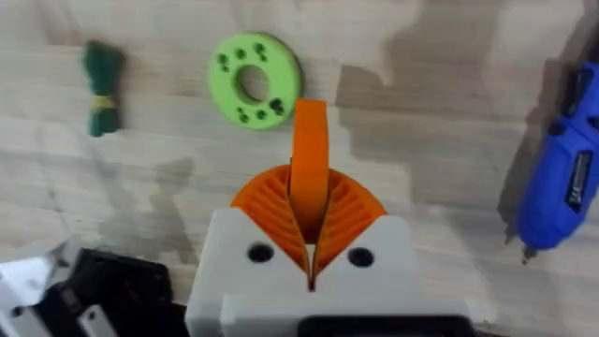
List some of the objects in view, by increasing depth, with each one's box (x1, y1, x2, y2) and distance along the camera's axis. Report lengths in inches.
blue rotary tool: [517, 62, 599, 264]; 10.7 in
green ring: [209, 33, 301, 129]; 11.9 in
green string bundle: [82, 41, 124, 137]; 13.5 in

